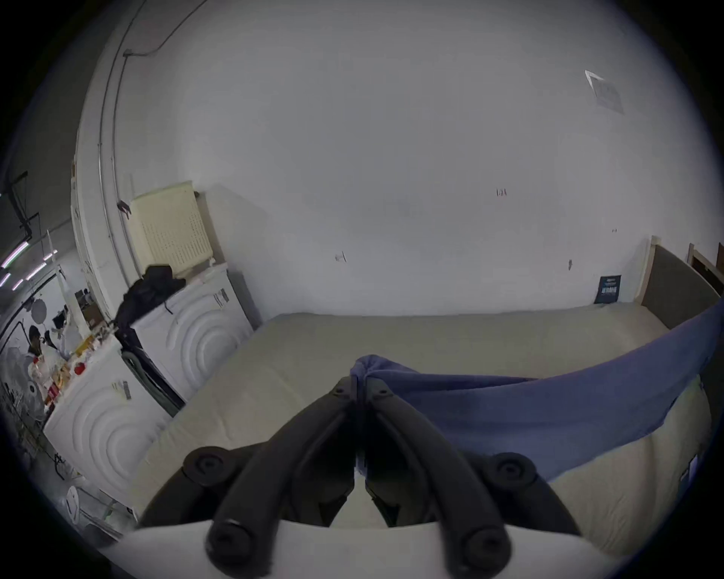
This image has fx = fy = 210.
1. Who's farther from the camera here, point (193, 167) or point (410, 415)? Tell me briefly.
Looks like point (193, 167).
2. Who's farther from the camera here, point (523, 210) or point (199, 364)? Tell me briefly.
Looks like point (199, 364).
3. Tell me the distance from the viewpoint to point (362, 155). Tell me briefly.
Roughly 649 mm from the viewpoint.
4. Point (534, 267) is how far from the camera? Tell me briefly.
It's roughly 652 mm from the lens.
5. Where along the depth axis is point (284, 126), counting from the camera? Tell me briefly.
Close to 646 mm.
